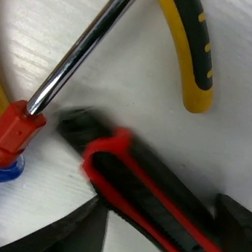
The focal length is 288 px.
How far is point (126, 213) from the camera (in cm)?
13.1
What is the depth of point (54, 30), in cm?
10.1
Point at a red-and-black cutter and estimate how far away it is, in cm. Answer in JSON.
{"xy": [149, 205], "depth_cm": 12.7}
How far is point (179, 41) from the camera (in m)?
0.093
